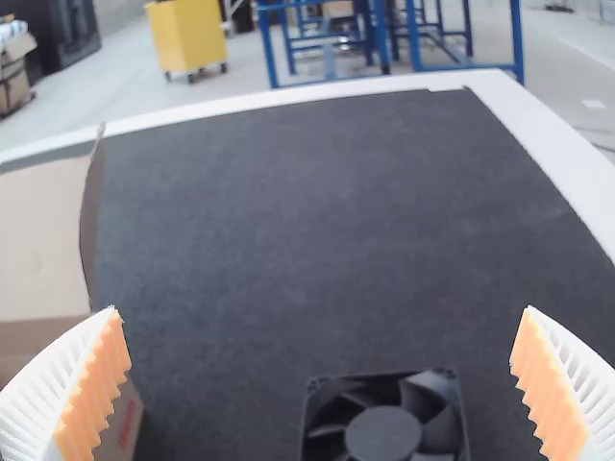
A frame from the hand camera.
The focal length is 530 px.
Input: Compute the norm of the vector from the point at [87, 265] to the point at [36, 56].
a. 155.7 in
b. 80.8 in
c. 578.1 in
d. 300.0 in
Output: d
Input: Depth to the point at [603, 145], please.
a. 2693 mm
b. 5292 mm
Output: a
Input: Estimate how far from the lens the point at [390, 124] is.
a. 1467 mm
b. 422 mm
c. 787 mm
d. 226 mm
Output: c
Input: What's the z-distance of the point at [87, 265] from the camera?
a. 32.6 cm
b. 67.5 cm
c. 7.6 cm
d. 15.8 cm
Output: a
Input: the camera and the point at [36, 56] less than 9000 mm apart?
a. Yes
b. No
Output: a
